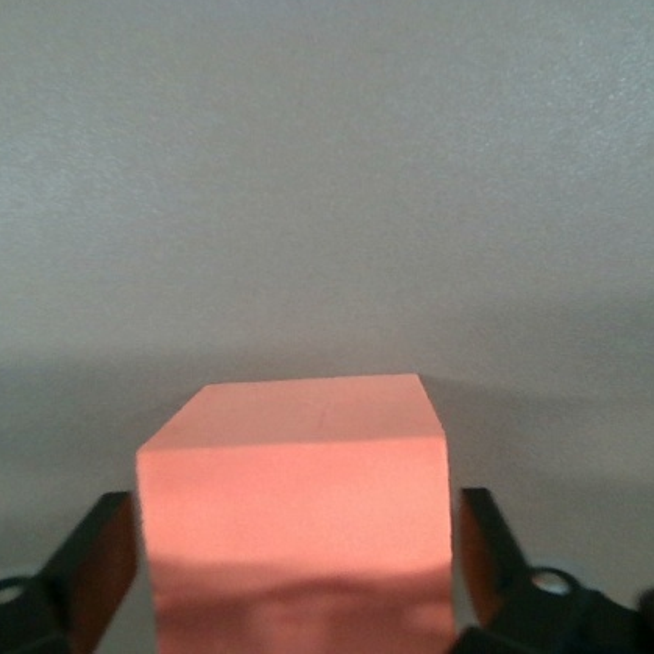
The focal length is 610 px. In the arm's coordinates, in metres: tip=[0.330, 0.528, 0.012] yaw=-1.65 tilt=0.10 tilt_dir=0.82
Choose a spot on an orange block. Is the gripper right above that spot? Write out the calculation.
Orange block: at (289, 498)
Spot straight below the gripper: (299, 501)
Error right in the image ~ 0.005 m
Error up in the image ~ 0.021 m
Image right, in the arm's axes = (cos(yaw), sin(yaw)) = (cos(-1.65), sin(-1.65)) = (-0.079, -0.997)
Image up, in the arm's axes = (-sin(yaw), cos(yaw)) = (0.997, -0.079)
Move = error right * image right + error up * image up = 0.005 * (-0.079, -0.997) + 0.021 * (0.997, -0.079) = (0.021, -0.007) m
Target = tip + move = (0.330, 0.528) + (0.021, -0.007) = (0.351, 0.521) m
Length of the move = sqrt(0.021**2 + (-0.007)**2) = 0.022 m
Lined up (within 0.02 m)? 0.022 >= 0.02, so no
